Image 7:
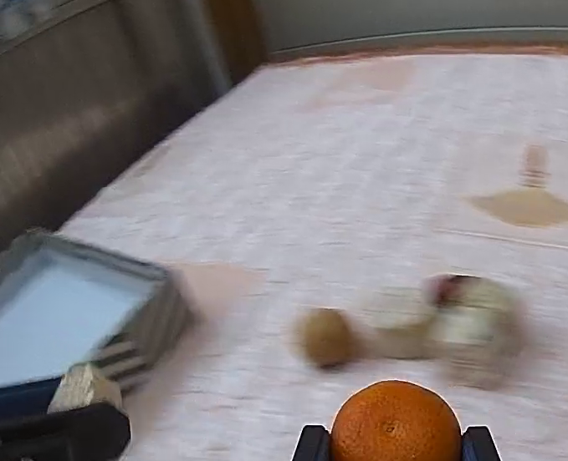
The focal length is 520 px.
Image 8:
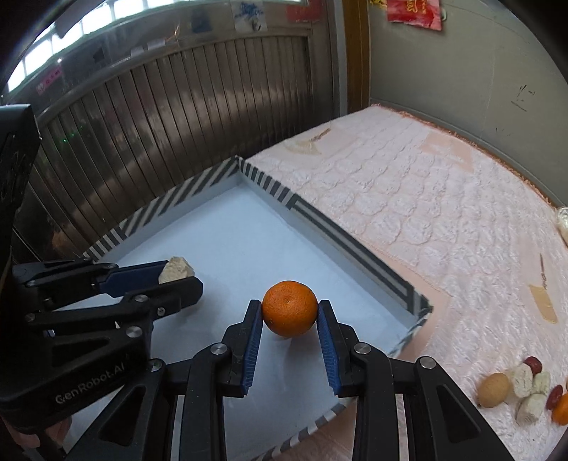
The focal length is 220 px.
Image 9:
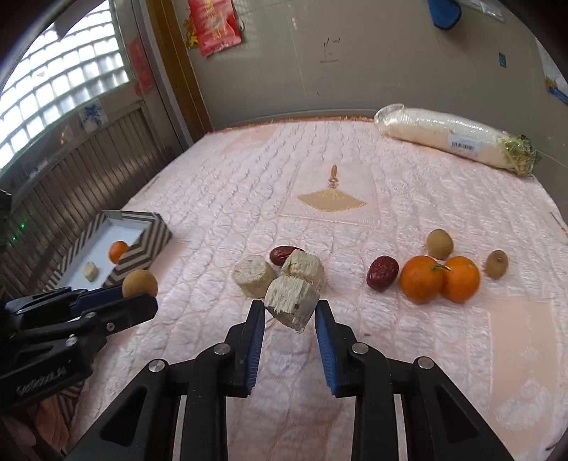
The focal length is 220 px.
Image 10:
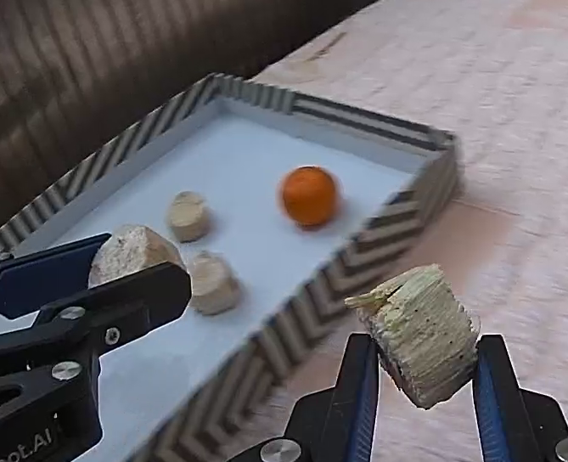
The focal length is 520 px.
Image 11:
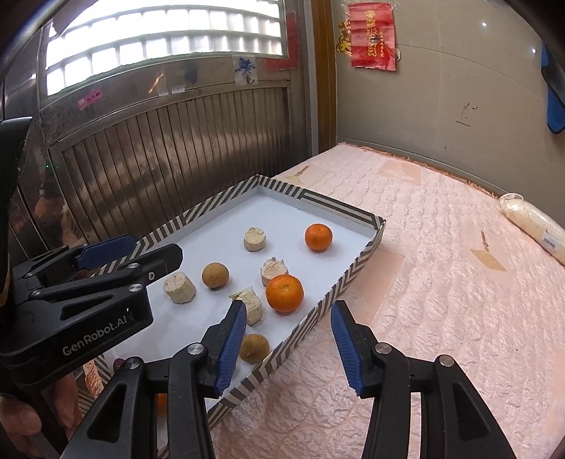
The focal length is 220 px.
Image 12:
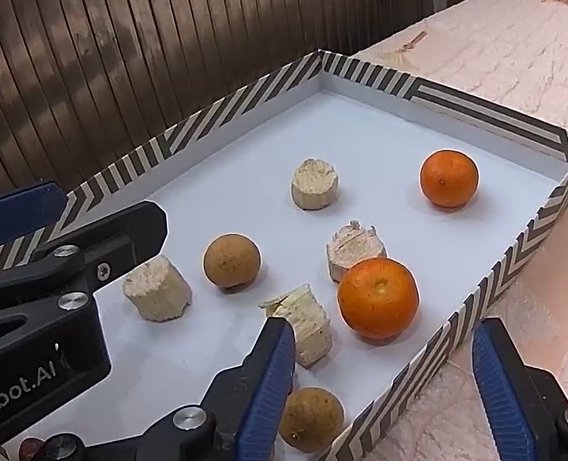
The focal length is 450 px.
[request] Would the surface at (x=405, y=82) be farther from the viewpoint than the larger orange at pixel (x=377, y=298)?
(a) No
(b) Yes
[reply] b
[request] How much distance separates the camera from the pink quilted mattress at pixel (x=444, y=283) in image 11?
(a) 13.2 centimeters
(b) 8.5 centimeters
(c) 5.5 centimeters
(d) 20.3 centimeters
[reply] d
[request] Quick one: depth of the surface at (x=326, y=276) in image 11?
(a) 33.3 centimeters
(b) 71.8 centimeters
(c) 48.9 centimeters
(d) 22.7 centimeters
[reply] d
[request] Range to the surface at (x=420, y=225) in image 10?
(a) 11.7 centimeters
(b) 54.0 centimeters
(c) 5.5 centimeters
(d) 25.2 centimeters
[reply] d
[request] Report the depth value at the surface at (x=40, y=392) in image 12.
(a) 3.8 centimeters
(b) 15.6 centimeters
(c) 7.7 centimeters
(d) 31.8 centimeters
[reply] c
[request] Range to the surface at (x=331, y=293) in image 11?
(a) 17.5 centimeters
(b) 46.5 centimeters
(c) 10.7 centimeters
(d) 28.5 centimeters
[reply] a
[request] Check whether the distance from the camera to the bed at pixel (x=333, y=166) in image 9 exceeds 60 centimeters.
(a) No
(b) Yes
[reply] a
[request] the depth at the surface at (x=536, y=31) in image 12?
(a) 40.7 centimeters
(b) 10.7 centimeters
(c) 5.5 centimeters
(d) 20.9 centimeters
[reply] a
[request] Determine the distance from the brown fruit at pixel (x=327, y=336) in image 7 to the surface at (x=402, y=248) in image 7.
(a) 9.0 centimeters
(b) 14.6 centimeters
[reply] a
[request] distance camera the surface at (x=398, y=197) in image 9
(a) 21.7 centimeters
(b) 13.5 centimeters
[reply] a
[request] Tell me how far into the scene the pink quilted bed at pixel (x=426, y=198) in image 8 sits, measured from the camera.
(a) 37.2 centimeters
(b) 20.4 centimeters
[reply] b
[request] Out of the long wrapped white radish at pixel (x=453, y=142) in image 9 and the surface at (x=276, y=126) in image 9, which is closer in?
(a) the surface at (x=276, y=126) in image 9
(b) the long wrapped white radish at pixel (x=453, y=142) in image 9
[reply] b
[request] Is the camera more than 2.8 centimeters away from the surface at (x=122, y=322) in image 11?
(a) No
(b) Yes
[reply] b
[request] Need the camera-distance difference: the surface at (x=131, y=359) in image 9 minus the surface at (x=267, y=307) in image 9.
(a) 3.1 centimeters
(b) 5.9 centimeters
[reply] a
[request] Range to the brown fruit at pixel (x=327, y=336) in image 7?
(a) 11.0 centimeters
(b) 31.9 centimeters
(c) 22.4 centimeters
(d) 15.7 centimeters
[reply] c
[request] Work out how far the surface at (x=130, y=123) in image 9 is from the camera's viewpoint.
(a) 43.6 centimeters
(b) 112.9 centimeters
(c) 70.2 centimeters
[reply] a
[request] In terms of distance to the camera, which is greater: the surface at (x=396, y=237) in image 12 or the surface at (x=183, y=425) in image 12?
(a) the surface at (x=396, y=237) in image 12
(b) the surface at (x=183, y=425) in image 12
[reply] a
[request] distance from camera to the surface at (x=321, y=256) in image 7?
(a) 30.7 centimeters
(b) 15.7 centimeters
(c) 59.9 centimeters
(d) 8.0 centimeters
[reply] a
